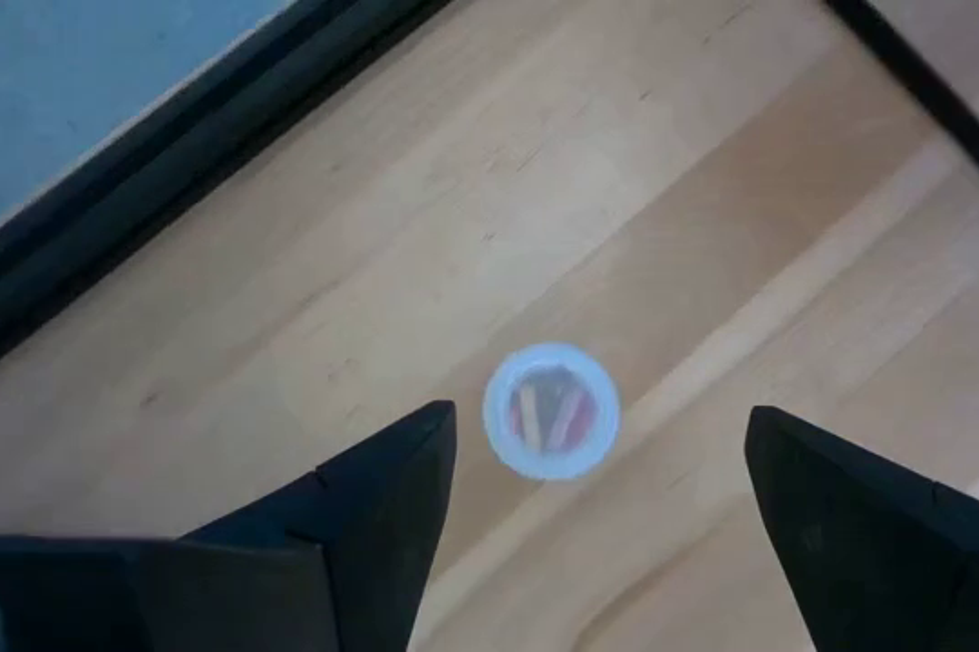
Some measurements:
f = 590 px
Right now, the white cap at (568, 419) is 28 millimeters from the gripper tips.
